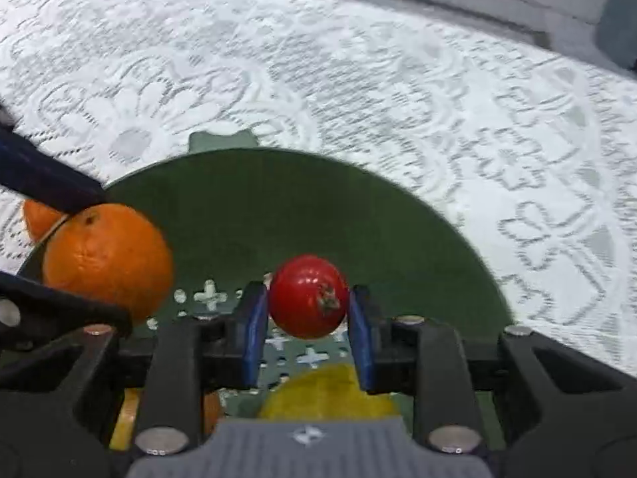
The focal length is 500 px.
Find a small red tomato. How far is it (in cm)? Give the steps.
Pixel: (307, 290)
Edges: (308, 254), (308, 338)
Apparent size = 338 - 254 = 84 px
True size: about 2.5 cm
Depth = focal length * true size / apparent size = 500 * 2.5 / 84 = 14.9 cm
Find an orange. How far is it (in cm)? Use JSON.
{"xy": [108, 254], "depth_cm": 14.2}
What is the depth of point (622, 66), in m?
1.287
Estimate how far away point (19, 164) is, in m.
0.136
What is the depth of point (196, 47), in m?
0.426
